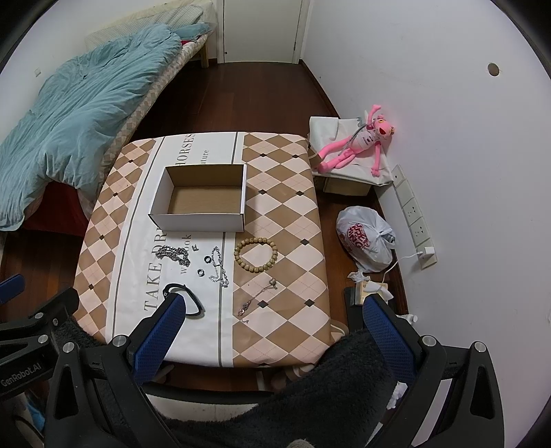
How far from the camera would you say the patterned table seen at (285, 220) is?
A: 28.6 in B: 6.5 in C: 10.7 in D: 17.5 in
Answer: D: 17.5 in
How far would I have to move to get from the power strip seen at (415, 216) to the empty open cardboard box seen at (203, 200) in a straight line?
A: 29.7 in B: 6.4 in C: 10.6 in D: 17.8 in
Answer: A: 29.7 in
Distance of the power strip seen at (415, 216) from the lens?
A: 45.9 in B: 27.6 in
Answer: B: 27.6 in
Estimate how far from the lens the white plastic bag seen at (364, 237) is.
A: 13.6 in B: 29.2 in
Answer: B: 29.2 in
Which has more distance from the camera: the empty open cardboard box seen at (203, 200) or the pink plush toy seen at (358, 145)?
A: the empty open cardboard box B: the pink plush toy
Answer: B: the pink plush toy
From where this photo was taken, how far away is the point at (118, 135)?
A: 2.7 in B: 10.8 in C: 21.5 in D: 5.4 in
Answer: C: 21.5 in
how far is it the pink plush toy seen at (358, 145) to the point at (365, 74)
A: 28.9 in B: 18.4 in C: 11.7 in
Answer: B: 18.4 in
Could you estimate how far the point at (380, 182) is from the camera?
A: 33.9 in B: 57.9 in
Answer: A: 33.9 in
